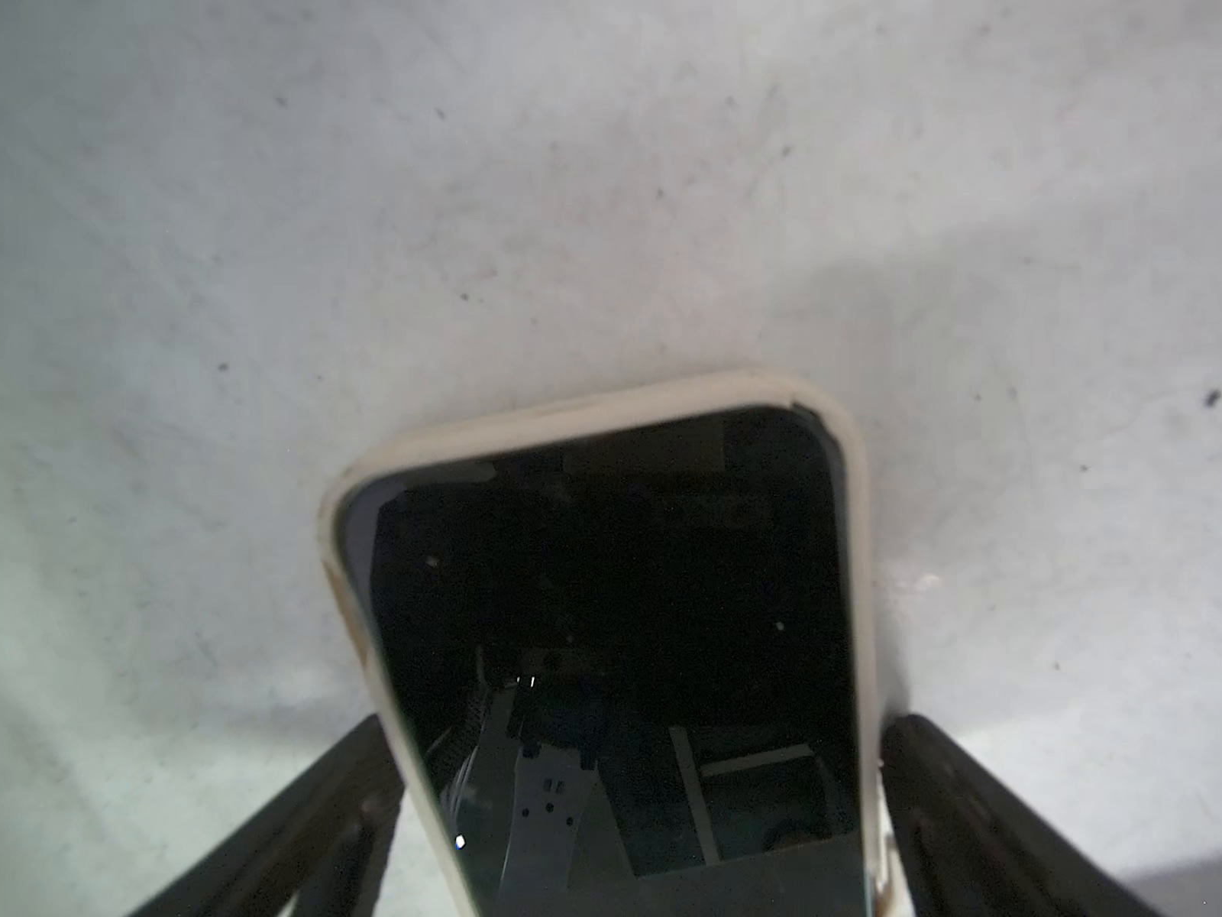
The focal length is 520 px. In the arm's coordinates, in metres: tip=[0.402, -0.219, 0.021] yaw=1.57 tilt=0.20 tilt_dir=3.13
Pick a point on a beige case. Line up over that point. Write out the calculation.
Beige case: at (595, 418)
Spot straight below the gripper: (651, 743)
Gap right in the image ~ -0.008 m
Gap up in the image ~ 0.058 m
Image right, in the arm's axes = (cos(yaw), sin(yaw)) = (cos(1.57), sin(1.57)) = (0.001, 1.000)
Image up, in the arm's axes = (-sin(yaw), cos(yaw)) = (-1.000, 0.001)
Move = gap right * image right + gap up * image up = -0.008 * (0.001, 1.000) + 0.058 * (-1.000, 0.001) = (-0.058, -0.008) m
Goal = tip + move = (0.402, -0.219) + (-0.058, -0.008) = (0.344, -0.227) m
Length of the move = sqrt((-0.058)**2 + (-0.008)**2) = 0.059 m
Lined up already (within 0.02 m)? 0.059 >= 0.02, so no
